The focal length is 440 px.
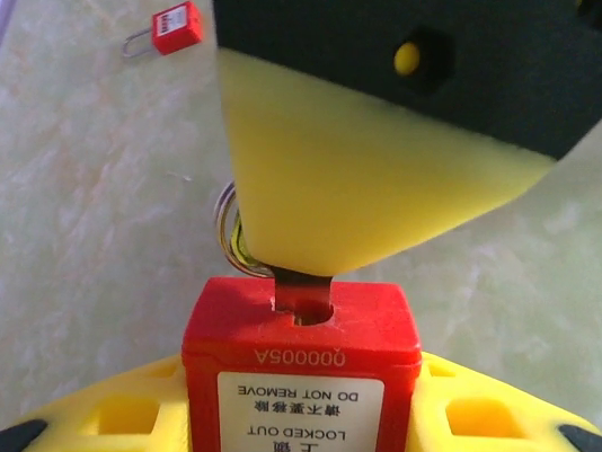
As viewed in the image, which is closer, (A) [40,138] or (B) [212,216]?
(B) [212,216]

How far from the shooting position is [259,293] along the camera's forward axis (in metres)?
0.081

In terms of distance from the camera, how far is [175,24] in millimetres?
421

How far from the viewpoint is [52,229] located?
0.413 metres

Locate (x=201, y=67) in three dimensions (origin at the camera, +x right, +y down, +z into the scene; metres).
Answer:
(-0.096, -0.153, 0.419)

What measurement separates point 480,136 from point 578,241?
277mm

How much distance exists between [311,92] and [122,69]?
1.581 feet

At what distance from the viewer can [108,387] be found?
73 mm

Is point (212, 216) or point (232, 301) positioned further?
point (212, 216)

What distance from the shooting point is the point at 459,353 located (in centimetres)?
27.4

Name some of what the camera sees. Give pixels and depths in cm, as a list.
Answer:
- red padlock [303, 384]: 7.1 cm
- metal key blade [304, 287]: 7.5 cm

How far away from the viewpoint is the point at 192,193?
375 millimetres

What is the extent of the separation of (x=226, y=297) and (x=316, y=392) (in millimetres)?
23

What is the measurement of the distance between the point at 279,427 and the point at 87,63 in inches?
20.37

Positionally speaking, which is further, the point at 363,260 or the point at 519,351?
the point at 519,351

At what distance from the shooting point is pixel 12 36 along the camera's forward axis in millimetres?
540

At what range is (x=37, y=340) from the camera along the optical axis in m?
0.376

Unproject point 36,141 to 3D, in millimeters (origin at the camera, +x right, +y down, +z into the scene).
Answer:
(-281, -90, 460)
